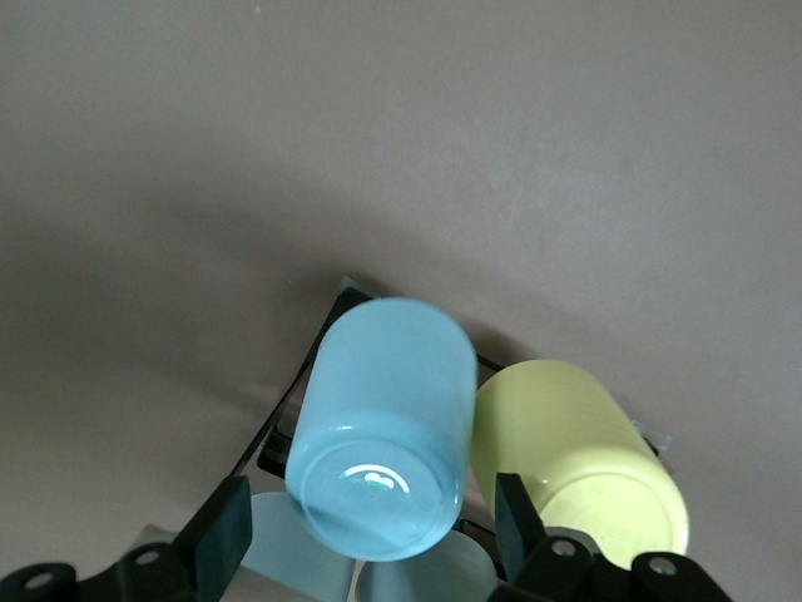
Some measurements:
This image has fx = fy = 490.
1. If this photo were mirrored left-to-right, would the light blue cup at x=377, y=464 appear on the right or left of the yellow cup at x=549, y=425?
right
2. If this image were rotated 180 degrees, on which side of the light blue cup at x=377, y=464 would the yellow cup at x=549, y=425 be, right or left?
left
